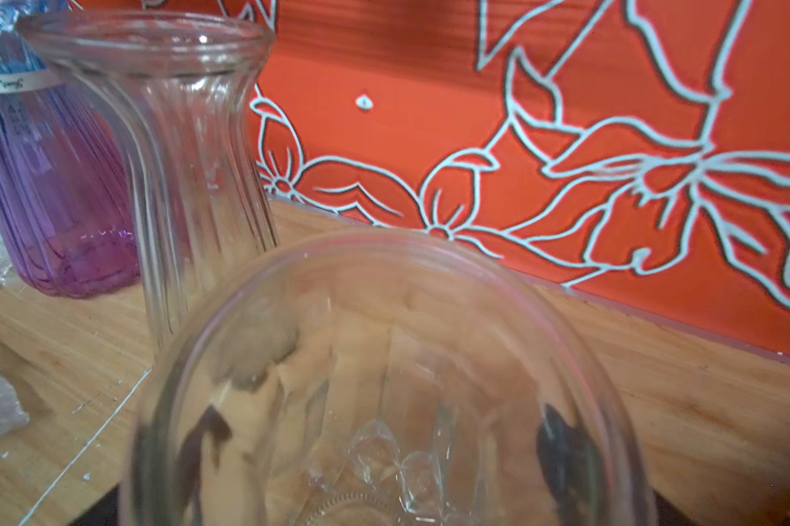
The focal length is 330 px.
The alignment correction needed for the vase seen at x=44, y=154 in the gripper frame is 266 mm to the left and 26 mm up.
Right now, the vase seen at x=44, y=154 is 330 mm from the gripper tips.
